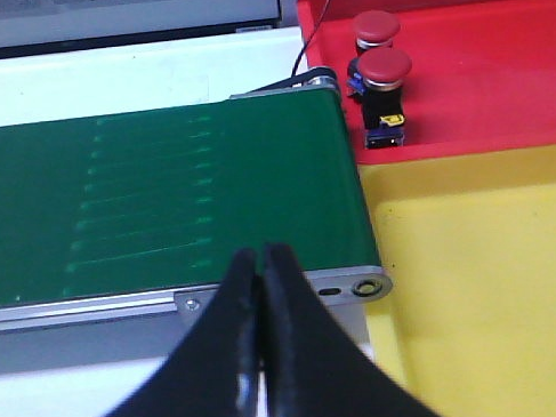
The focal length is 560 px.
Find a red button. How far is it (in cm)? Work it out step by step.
Location: (384, 65)
Edges: (357, 65), (411, 65)
Apparent size = 411 - 357 = 54 px
Real size ≈ 3.7 cm
Depth = focal length · real size / apparent size = 560 · 3.7 / 54 = 38.4 cm
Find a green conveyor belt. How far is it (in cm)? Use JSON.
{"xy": [72, 208], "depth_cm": 34.2}
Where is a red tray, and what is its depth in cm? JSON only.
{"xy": [516, 42], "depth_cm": 52.8}
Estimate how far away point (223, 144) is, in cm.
37.0
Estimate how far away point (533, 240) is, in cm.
37.0
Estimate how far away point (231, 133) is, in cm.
37.7
